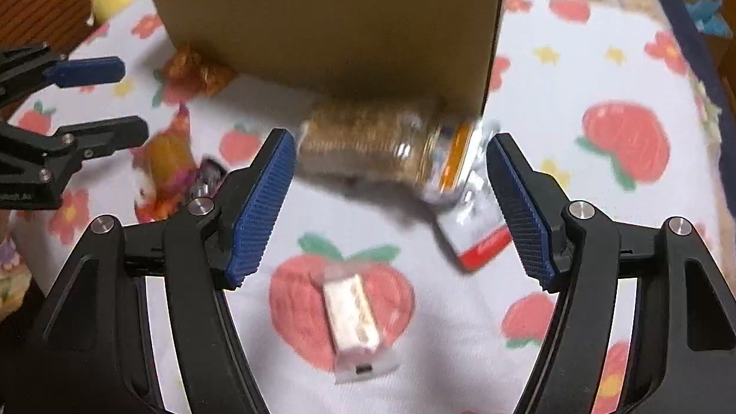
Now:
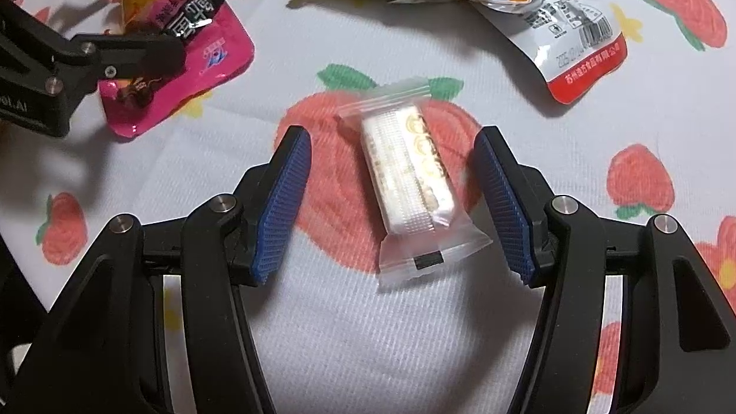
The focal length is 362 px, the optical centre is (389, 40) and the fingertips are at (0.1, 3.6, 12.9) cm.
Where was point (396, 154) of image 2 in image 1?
[344, 307]
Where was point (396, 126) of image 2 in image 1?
[344, 290]
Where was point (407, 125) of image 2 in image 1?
[351, 290]
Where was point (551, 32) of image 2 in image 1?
[468, 214]
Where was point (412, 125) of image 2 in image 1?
[355, 290]
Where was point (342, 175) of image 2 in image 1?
[313, 312]
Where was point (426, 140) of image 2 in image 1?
[364, 299]
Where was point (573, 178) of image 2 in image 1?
[476, 321]
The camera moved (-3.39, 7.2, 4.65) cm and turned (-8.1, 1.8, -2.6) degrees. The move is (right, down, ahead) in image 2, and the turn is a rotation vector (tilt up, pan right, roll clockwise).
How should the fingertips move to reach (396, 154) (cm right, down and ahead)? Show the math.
Match in image 1: (344, 307)
Lens distortion: too large to triangulate
Estimated depth: about 10.7 cm
Right of the camera = (x - centre x) * depth / focal length = (396 - 389) * 10.7 / 362 = 0.2 cm
Down from the camera = (y - centre y) * depth / focal length = (154 - 40) * 10.7 / 362 = 3.4 cm
Offset = (right, down, depth) - fingertips = (0.2, 3.4, 10.7) - (0.1, 3.6, 12.9) = (0.1, -0.2, -2.2) cm
Would the fingertips close on that exact spot? yes
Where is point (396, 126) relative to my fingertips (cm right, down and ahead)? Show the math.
Match in image 1: (344, 290)
Lens distortion: too large to triangulate
Estimated depth: about 11.4 cm
Right of the camera = (x - centre x) * depth / focal length = (396 - 389) * 11.4 / 362 = 0.2 cm
Down from the camera = (y - centre y) * depth / focal length = (126 - 40) * 11.4 / 362 = 2.7 cm
Offset = (right, down, depth) - fingertips = (0.2, 2.7, 11.4) - (0.1, 3.6, 12.9) = (0.1, -0.9, -1.5) cm
Would the fingertips close on that exact spot? maybe
